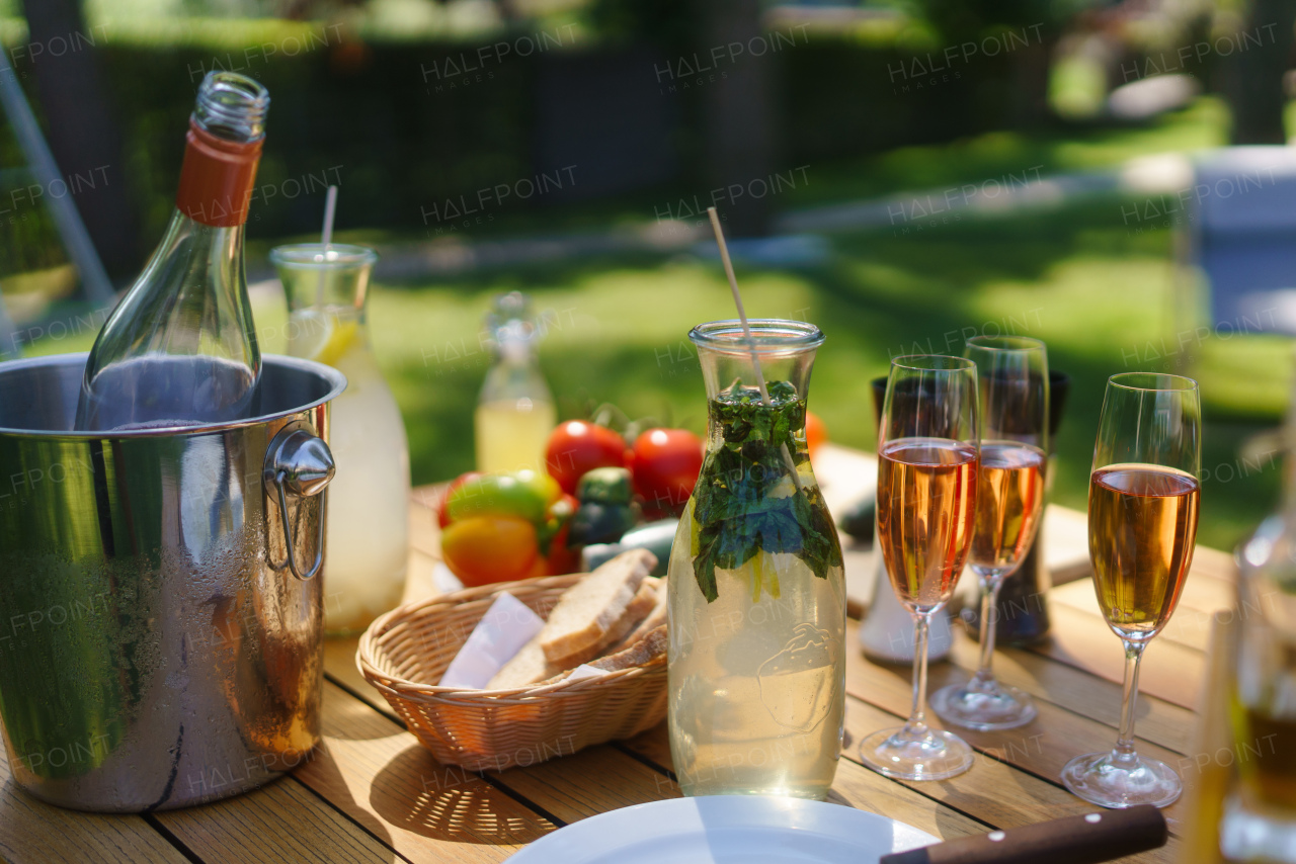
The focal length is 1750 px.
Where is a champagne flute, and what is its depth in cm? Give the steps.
Position in the image: (1139, 554)
Opposite edges: (1120, 803), (1155, 375)
Apparent span = sqrt((1155 - 1120)**2 + (803 - 375)**2) = 429 px
Actual span ~ 21.6 cm
Depth = focal length * actual span / apparent span = 1750 * 21.6 / 429 = 88.1 cm
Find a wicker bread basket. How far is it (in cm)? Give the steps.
Position in the image: (499, 714)
Opposite edges: (356, 652), (660, 721)
Apparent span = sqrt((660 - 356)**2 + (721 - 652)**2) = 312 px
Actual span ~ 16.4 cm
Depth = focal length * actual span / apparent span = 1750 * 16.4 / 312 = 92.0 cm
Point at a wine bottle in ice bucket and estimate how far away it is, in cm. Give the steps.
Position in the image: (190, 286)
Opposite edges: (149, 426), (245, 77)
Apparent span = sqrt((245 - 149)**2 + (426 - 77)**2) = 362 px
Actual span ~ 20.2 cm
Depth = focal length * actual span / apparent span = 1750 * 20.2 / 362 = 97.7 cm
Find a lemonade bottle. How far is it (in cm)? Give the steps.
Position in the image: (351, 434)
Opposite edges: (320, 244), (375, 617)
Apparent span = sqrt((375 - 320)**2 + (617 - 244)**2) = 377 px
Actual span ~ 23.8 cm
Depth = focal length * actual span / apparent span = 1750 * 23.8 / 377 = 110.5 cm
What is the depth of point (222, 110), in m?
0.86
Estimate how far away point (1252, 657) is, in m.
0.59
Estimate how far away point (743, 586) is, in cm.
84.9
